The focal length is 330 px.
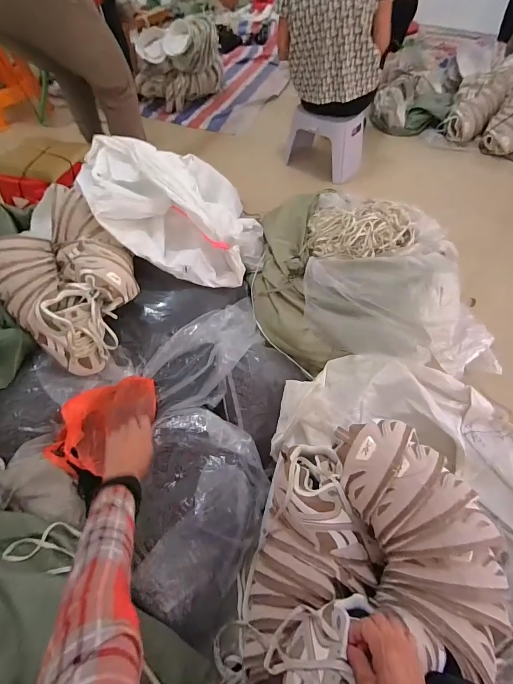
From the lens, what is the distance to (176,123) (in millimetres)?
1965

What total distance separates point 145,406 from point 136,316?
0.279 metres

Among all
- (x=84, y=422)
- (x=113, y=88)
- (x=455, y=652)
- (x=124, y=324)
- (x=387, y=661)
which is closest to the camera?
(x=387, y=661)

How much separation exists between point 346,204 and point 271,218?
0.263 metres

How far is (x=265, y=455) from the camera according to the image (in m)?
0.805

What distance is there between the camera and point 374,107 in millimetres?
1835

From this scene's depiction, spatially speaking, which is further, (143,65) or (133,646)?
(143,65)

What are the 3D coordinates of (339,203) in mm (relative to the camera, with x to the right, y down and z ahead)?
(282, -472, 1133)

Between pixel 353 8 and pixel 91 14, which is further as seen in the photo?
pixel 353 8

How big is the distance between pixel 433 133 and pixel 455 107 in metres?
0.135

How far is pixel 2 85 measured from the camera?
1967 millimetres

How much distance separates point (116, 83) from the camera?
1.251 meters

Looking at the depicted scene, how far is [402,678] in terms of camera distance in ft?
1.135

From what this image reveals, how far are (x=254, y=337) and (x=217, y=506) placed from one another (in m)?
0.477

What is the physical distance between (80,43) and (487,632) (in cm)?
176.1

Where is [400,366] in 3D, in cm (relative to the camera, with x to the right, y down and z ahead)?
(35.5, 6.0, 81.5)

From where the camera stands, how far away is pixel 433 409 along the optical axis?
0.789 metres

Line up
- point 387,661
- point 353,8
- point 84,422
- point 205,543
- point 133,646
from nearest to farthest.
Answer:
point 133,646 < point 387,661 < point 205,543 < point 84,422 < point 353,8

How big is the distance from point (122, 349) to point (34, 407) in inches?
9.50

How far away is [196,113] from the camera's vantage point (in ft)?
6.654

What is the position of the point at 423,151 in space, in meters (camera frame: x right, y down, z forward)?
(0.935, -1.068, 1.862)

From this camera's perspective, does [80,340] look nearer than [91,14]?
Yes

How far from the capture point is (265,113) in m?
2.007
